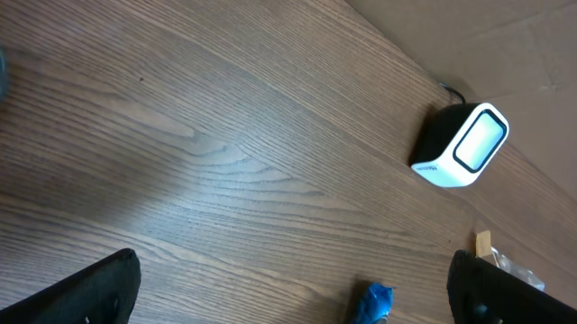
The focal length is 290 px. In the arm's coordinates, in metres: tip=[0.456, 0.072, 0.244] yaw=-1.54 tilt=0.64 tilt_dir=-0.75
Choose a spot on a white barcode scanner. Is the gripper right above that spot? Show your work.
White barcode scanner: pixel (465, 133)
Spot straight below the gripper: (182, 189)
Offset right in the image ~ 0.368 m
Offset up in the image ~ 0.072 m
Image right, in the arm's axes = (cos(yaw), sin(yaw)) = (cos(-1.54), sin(-1.54)) = (0.031, -1.000)
Image up, in the arm's axes = (-sin(yaw), cos(yaw)) = (1.000, 0.031)
Move = offset right * image right + offset up * image up = 0.368 * (0.031, -1.000) + 0.072 * (1.000, 0.031) = (0.083, -0.366) m
Target = tip + move = (0.456, 0.072) + (0.083, -0.366) = (0.539, -0.294) m
Distance to move = sqrt(0.083**2 + (-0.366)**2) = 0.375 m
Lined up (within 0.02 m)? 0.375 >= 0.02, so no
